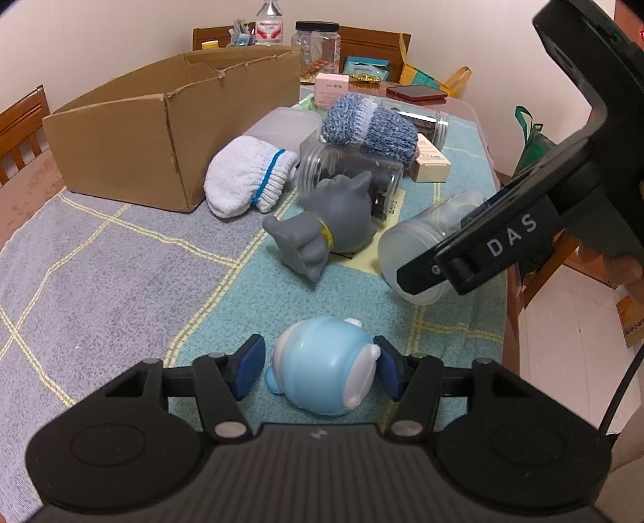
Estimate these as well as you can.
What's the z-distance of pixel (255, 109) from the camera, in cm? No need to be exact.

28

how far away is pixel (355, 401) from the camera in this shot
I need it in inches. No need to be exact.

5

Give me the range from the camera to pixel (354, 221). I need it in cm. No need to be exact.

19

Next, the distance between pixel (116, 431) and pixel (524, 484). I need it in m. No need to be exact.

0.09

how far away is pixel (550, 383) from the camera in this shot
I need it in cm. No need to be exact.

79

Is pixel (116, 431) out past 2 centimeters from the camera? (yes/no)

Yes

